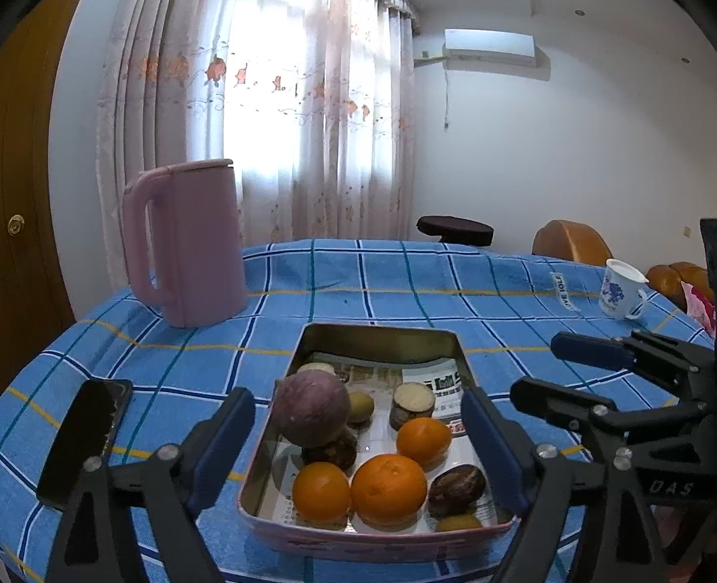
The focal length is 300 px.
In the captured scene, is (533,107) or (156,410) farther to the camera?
(533,107)

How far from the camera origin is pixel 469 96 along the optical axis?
6.892ft

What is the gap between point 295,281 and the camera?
18.43 inches

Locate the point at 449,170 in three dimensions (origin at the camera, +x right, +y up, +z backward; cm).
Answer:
(82.3, 111.0, -244.3)

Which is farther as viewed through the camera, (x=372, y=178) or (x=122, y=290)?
(x=372, y=178)

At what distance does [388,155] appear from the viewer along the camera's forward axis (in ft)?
6.885

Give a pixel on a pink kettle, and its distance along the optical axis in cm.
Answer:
[190, 241], 31.8 cm

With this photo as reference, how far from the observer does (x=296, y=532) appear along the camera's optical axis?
102 mm

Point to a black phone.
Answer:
[89,436]

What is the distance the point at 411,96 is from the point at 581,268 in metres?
2.311

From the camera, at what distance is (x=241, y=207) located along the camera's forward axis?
111.0cm

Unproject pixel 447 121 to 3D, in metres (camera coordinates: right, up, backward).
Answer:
(0.799, 1.555, -2.283)

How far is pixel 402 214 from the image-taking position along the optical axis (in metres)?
2.517

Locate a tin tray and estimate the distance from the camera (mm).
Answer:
[379, 332], 284 mm

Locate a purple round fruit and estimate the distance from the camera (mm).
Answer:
[312, 408], 154 mm

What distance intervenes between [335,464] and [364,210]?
1956 millimetres

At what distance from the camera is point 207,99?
802mm

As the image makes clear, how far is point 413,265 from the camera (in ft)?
1.601

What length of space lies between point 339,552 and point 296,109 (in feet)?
5.111

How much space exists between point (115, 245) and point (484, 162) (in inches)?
104.02

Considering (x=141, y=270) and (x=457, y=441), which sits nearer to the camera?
(x=457, y=441)

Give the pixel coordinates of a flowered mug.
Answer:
[621,290]
